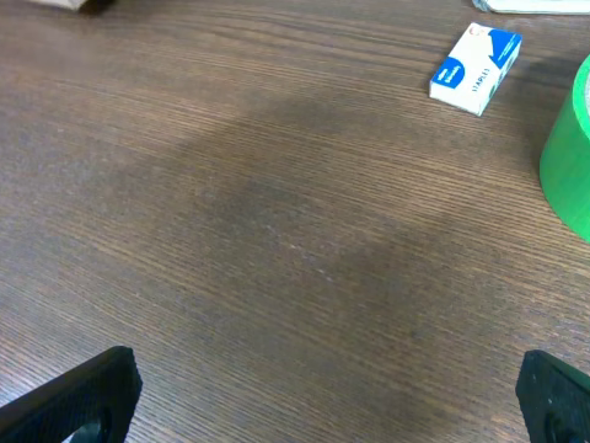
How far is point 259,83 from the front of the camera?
10.63 inches

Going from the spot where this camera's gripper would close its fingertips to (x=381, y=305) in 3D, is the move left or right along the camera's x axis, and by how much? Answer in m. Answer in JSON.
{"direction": "right", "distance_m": 0.032}

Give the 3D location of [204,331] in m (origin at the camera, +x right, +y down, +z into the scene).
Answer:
(-0.043, 0.054, 0.198)

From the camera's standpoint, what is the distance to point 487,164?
0.200 metres

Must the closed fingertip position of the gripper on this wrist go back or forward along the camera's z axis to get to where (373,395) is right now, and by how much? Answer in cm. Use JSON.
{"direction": "forward", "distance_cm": 7.1}

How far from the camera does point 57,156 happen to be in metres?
0.285

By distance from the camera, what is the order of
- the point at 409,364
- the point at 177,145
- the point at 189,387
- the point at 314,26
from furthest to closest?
the point at 314,26
the point at 177,145
the point at 189,387
the point at 409,364

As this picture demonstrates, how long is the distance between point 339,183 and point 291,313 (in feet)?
0.243

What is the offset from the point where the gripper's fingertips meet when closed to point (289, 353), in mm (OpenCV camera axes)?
(-10, 26, 88)

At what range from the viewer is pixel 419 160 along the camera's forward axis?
0.692 ft

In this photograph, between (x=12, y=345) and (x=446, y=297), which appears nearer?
(x=446, y=297)

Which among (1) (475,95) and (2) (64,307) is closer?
(1) (475,95)

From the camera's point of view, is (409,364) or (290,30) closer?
(409,364)

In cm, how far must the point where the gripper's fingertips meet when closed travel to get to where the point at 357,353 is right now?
8.6

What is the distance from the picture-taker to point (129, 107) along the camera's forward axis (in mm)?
291

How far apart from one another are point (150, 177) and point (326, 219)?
0.117m

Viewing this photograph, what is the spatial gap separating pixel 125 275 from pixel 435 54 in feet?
0.739

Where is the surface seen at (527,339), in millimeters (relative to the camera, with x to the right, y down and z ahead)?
(98, 49, 158)

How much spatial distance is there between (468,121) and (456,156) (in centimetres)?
2.5

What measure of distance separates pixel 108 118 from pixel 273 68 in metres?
0.121

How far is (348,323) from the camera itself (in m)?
0.182

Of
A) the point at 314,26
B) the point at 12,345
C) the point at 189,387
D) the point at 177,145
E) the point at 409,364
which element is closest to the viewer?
the point at 409,364

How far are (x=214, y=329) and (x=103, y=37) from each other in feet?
0.906

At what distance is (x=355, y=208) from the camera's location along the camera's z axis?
0.208 m

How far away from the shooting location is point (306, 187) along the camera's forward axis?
0.727 feet

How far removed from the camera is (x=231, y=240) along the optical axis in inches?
8.60

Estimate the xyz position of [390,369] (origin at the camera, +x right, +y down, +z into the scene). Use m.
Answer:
(0.041, 0.064, 0.168)
